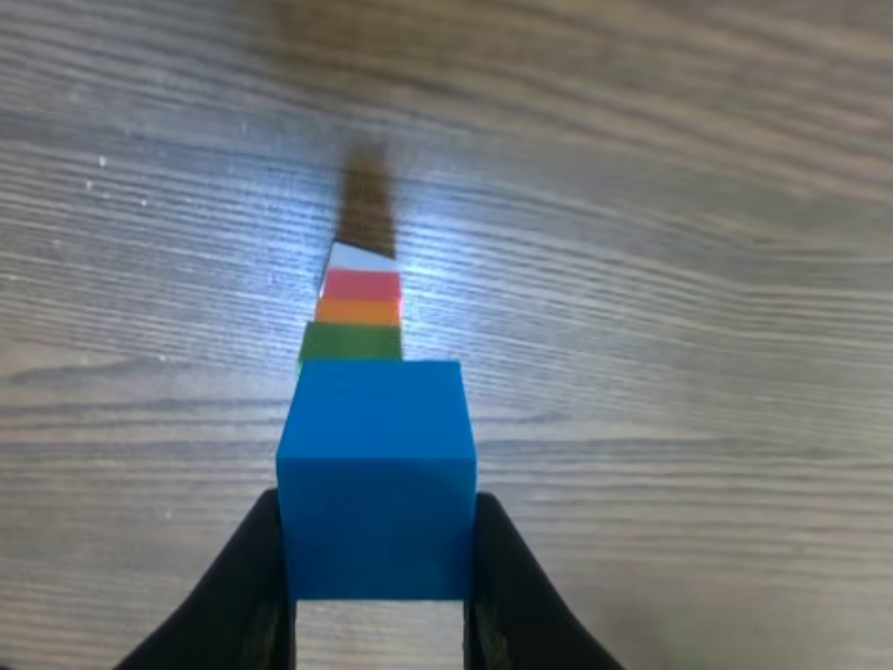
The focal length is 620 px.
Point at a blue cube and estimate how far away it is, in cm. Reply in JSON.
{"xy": [375, 455], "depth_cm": 8.0}
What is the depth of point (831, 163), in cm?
23.8
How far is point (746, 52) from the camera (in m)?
0.220
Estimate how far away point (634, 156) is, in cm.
23.1
